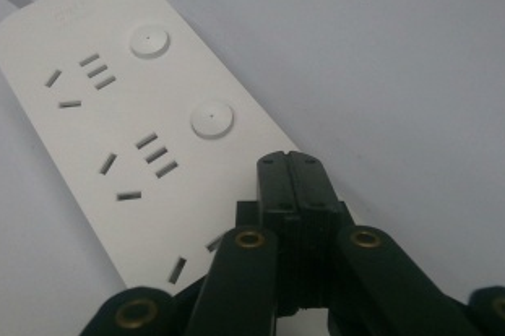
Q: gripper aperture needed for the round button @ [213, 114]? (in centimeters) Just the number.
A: 1.4
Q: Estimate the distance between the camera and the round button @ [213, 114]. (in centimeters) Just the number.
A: 11.9
